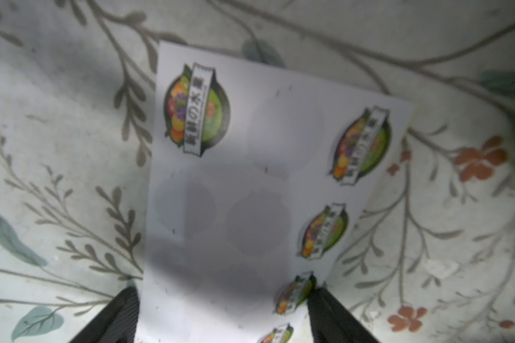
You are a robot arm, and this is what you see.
**From the tips of the fingers, how far is it to the sticker sheet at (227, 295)? Round it.**
1 cm.

